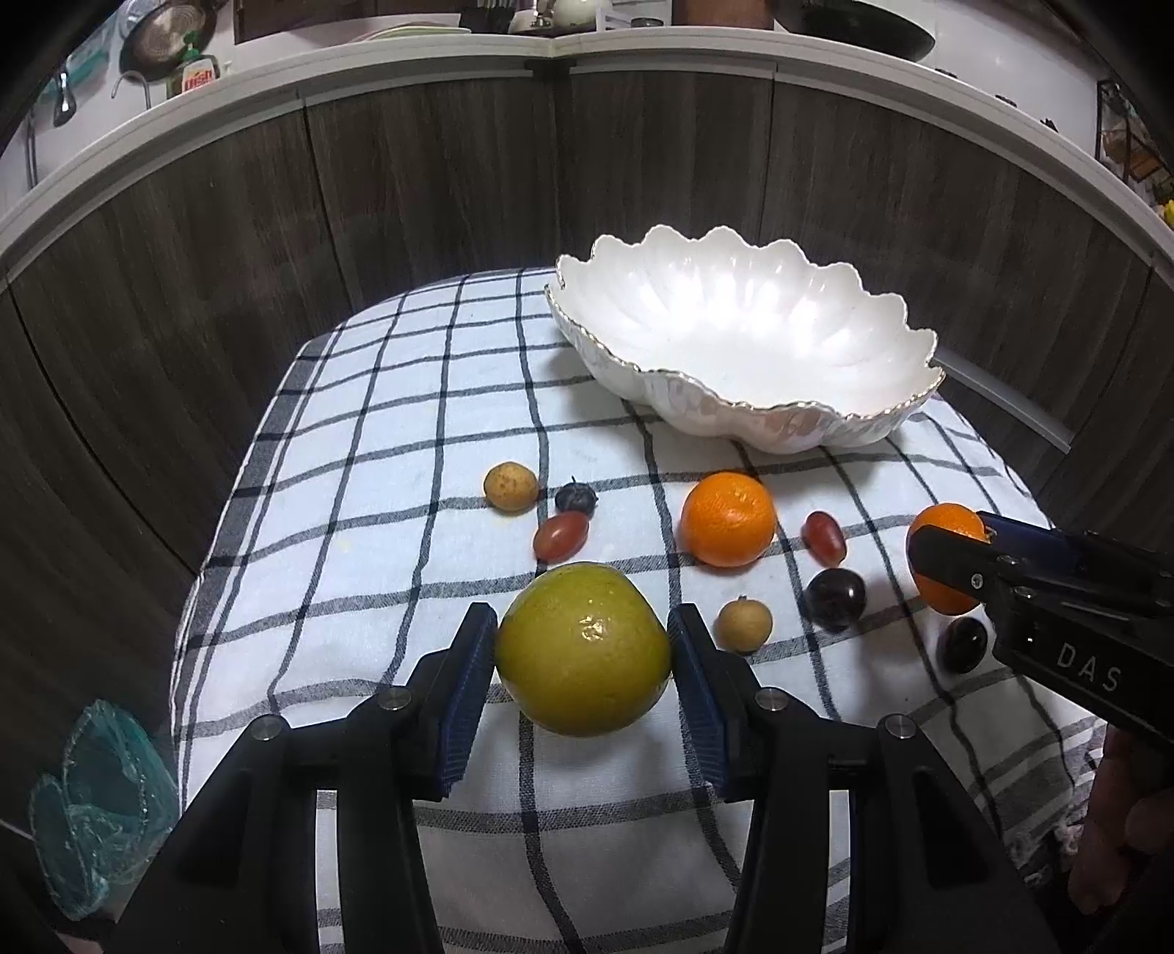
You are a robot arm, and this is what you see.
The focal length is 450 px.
**Before I do anything, I need to know how wide the yellow-green fruit located at column 580, row 641 is.**
Around 3.9 centimeters.

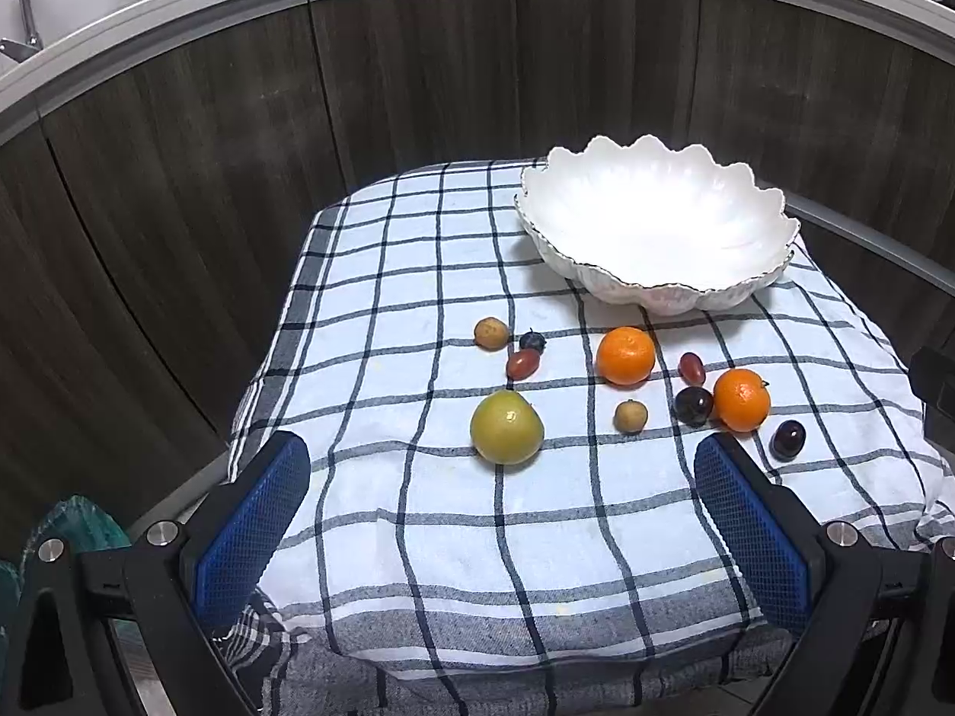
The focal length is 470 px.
**Before I do anything, I need to know how wide the yellow-green round fruit located at column 505, row 428 is.**
Around 4.3 centimeters.

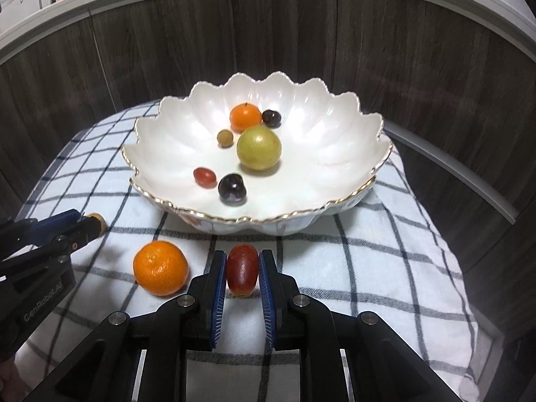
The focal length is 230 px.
**Before I do anything, I need to know how wide the dark cherry located at column 231, row 188 is.**
Around 2.5 centimeters.

